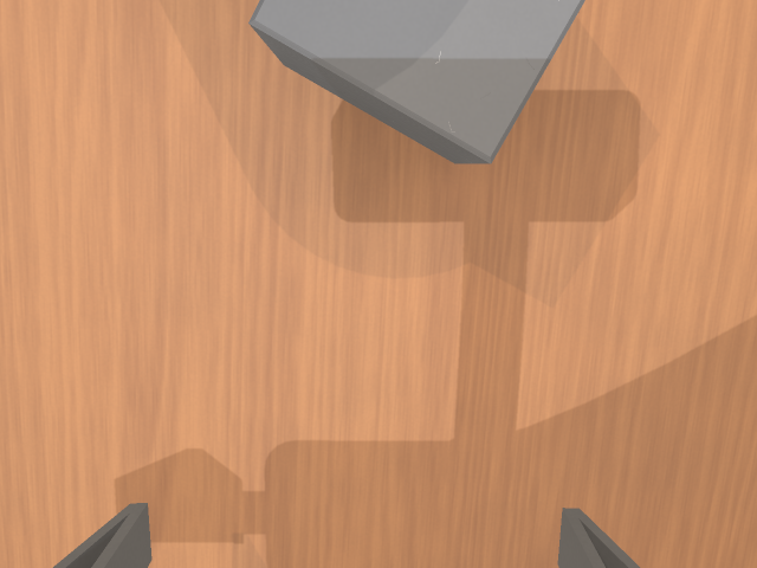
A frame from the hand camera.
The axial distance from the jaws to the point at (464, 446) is 1.3 inches.
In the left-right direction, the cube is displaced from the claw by 0.5 inches right.
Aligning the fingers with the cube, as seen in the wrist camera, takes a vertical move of 3.9 inches up.
